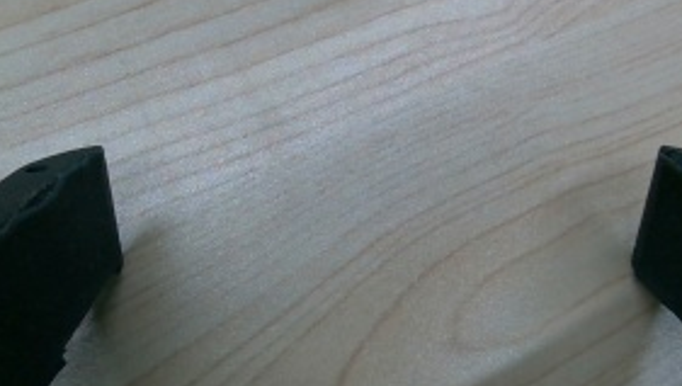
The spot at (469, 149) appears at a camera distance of 0.118 m.
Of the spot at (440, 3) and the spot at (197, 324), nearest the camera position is the spot at (197, 324).
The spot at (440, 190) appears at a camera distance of 0.115 m.
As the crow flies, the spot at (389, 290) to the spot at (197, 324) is 0.039 m.
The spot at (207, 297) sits 0.106 m from the camera.
